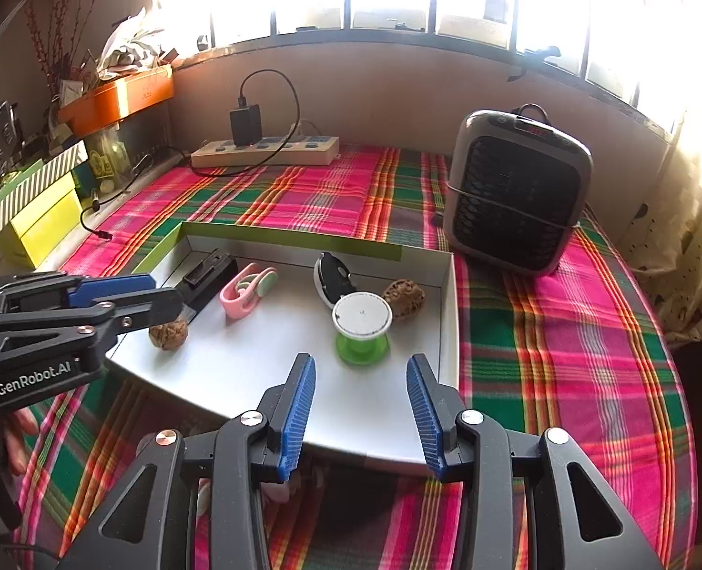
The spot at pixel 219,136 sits fifty-one centimetres from the camera.
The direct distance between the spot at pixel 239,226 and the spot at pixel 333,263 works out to nine centimetres.
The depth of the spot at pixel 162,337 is sixteen centimetres.
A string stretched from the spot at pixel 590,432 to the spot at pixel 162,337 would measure thirty centimetres.
